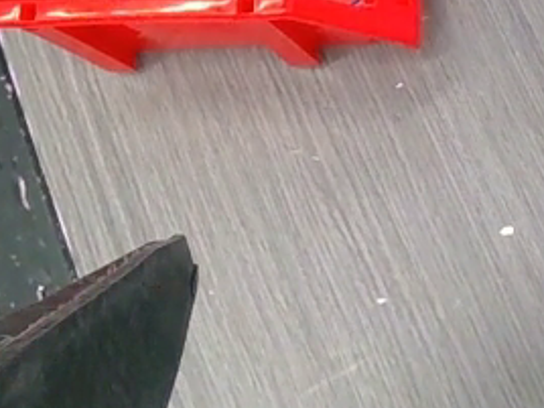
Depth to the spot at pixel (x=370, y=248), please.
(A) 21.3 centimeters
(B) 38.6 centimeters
B
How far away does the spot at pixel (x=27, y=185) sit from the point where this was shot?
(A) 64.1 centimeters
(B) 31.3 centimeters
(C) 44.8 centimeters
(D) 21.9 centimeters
C
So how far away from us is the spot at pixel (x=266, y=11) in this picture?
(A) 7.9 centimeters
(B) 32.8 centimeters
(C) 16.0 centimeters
B
